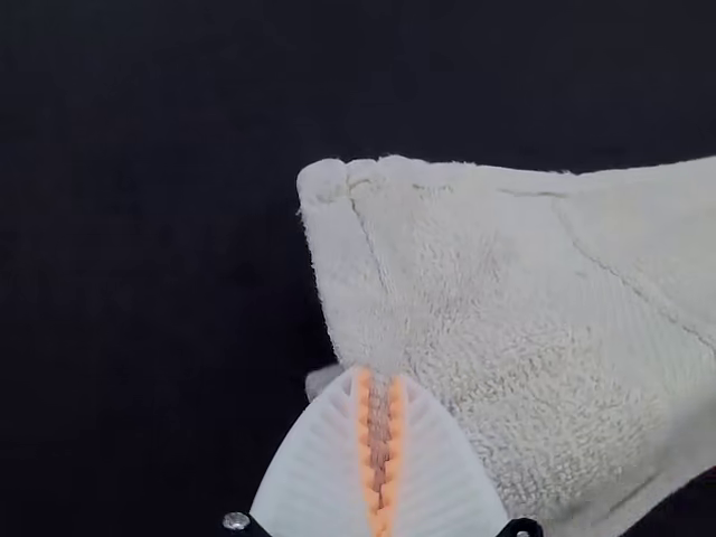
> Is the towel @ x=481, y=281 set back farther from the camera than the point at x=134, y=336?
No
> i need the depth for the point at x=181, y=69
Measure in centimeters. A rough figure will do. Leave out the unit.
22
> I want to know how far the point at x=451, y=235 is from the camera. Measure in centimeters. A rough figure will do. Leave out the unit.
15
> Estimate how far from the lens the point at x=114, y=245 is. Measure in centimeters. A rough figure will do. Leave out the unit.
19
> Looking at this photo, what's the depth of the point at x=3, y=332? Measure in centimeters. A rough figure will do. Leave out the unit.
17
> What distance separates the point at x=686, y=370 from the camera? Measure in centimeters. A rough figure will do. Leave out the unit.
14
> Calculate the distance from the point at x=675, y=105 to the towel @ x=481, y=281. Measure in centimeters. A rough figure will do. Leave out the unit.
16
